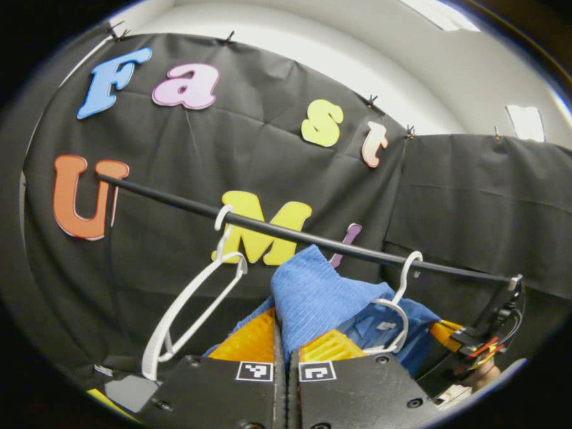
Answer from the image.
### Along the viewing direction, how far away is the black rail at (x=296, y=234)? I need it in cm.
23.7 centimetres

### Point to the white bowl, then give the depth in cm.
Not in frame

